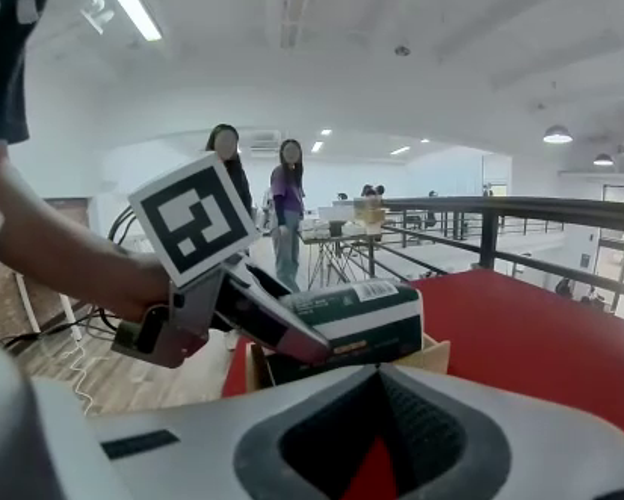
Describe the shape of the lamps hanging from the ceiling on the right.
The hanging lamps are dome-shaped.
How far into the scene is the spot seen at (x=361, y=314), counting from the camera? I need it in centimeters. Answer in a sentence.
Relative to the camera, the spot seen at (x=361, y=314) sits at a depth of 20.3cm.
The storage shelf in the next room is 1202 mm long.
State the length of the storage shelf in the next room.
The storage shelf in the next room is 1202 mm long.
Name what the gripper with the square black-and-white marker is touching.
A dark green package
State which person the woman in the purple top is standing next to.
Another woman with long dark hair
